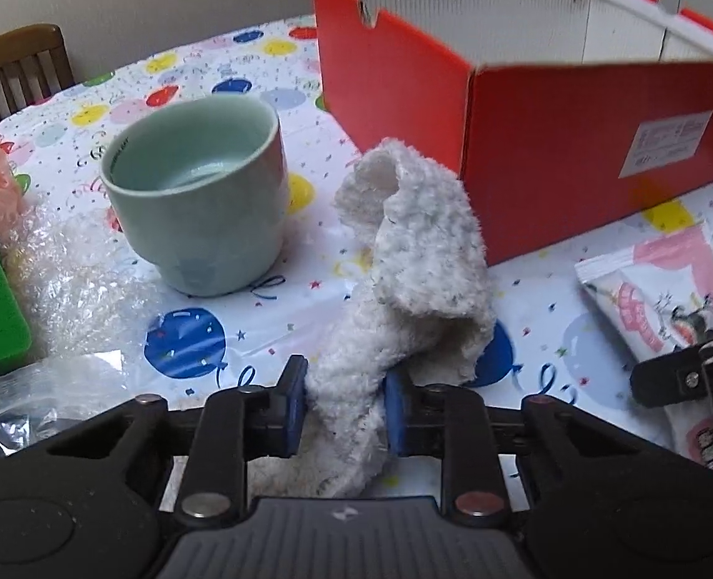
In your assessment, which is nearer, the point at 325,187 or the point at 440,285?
the point at 440,285

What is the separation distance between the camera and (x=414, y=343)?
0.143 meters

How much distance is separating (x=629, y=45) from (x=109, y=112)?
504 mm

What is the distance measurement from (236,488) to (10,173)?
313mm

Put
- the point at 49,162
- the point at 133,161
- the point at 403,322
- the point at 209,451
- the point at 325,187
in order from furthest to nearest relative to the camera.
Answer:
the point at 49,162
the point at 325,187
the point at 133,161
the point at 403,322
the point at 209,451

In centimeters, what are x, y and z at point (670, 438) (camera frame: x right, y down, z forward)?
(13.3, 6.5, 15.9)

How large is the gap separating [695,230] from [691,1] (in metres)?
1.774

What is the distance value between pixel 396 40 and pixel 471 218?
0.103 m

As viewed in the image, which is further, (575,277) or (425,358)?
(575,277)

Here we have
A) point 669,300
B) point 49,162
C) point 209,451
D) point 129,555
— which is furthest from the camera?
point 49,162

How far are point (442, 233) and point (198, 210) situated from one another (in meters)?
0.096

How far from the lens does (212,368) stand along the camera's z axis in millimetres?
201

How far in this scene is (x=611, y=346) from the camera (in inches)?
7.75

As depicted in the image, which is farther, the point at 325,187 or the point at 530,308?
the point at 325,187

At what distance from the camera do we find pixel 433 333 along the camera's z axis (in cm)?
14.6

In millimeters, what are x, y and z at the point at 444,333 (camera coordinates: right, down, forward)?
(29, 15, 151)

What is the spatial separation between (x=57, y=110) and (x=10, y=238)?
260 mm

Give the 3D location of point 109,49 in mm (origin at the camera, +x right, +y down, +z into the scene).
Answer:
(-635, -607, 961)

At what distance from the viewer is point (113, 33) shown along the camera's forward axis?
37.09 inches

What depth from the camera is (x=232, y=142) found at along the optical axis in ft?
0.778

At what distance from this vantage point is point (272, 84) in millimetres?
397

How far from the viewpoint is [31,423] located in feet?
0.537

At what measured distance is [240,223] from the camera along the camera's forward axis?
0.194m
